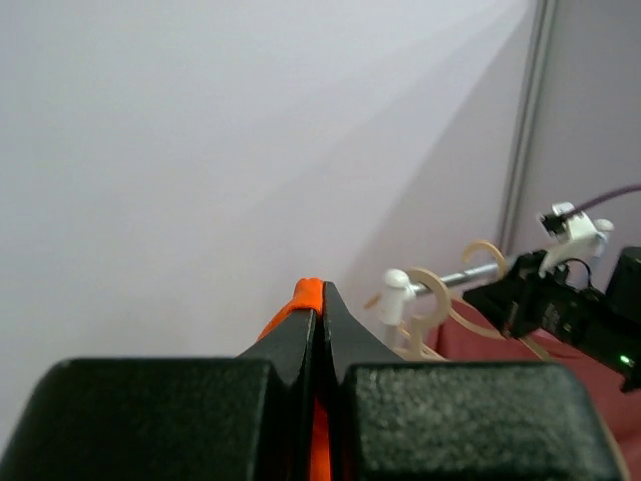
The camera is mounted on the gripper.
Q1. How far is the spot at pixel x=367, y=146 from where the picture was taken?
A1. 67.1 cm

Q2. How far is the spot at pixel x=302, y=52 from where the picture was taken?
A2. 57.1 cm

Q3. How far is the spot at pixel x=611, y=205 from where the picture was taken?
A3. 72.7 cm

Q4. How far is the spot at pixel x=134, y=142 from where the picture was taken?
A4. 50.0 cm

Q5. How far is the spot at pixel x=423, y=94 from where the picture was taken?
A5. 69.5 cm

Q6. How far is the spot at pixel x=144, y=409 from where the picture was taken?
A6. 3.2 cm

